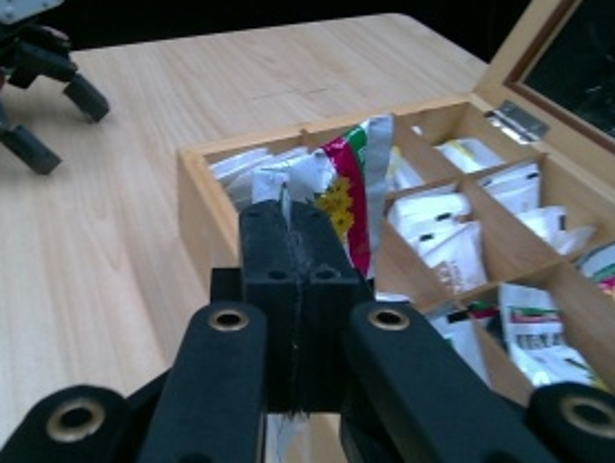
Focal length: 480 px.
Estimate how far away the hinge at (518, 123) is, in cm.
32.6
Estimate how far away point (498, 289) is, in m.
0.219
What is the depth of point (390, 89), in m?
0.507
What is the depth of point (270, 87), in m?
0.494
